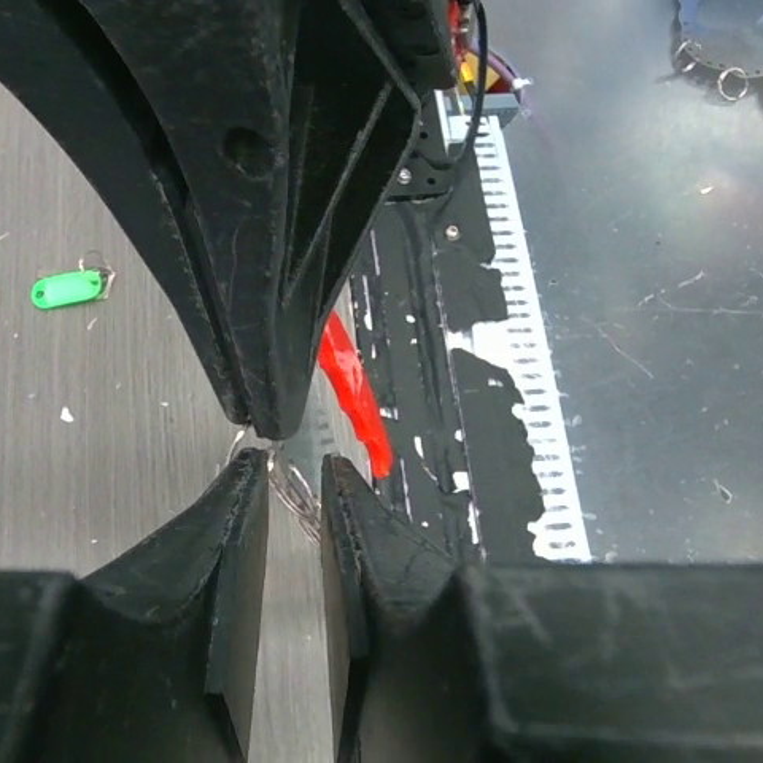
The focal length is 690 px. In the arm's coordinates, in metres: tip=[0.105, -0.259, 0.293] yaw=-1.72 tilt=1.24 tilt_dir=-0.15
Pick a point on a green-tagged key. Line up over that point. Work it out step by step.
Green-tagged key: at (75, 286)
Where the gripper would land: (295, 582)
Gap right in the image ≈ -0.148 m
Gap up in the image ≈ 0.192 m
Image right, in the arm's axes = (cos(yaw), sin(yaw)) = (cos(-1.72), sin(-1.72)) = (-0.149, -0.989)
Image up, in the arm's axes = (-sin(yaw), cos(yaw)) = (0.989, -0.149)
Move = gap right · image right + gap up · image up = -0.148 · (-0.149, -0.989) + 0.192 · (0.989, -0.149) = (0.212, 0.118) m
Goal = tip + move = (0.105, -0.259) + (0.212, 0.118) = (0.317, -0.141) m
Distance to move = √(0.212² + 0.118²) = 0.243 m
Lined up already (within 0.02 m)? 0.243 ≥ 0.02, so no
